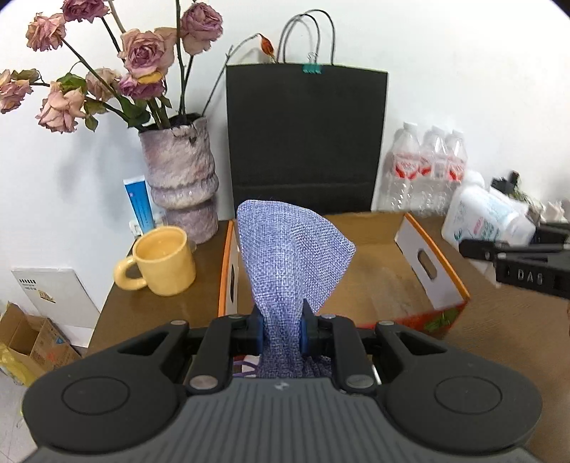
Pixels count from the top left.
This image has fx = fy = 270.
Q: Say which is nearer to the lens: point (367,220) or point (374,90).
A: Between point (374,90) and point (367,220), the nearer to the camera turns out to be point (374,90).
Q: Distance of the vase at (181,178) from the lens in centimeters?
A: The scene depth at the vase at (181,178) is 41.2 cm.
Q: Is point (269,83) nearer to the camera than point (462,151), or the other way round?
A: Between point (269,83) and point (462,151), the nearer to the camera turns out to be point (269,83).
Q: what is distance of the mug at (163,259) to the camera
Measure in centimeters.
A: The distance from the camera to the mug at (163,259) comes out to 36.4 cm.
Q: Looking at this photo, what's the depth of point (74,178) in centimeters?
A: The distance from the camera to point (74,178) comes out to 50.0 cm.
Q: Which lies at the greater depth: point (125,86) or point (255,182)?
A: Comparing point (125,86) with point (255,182), the object at greater depth is point (255,182).
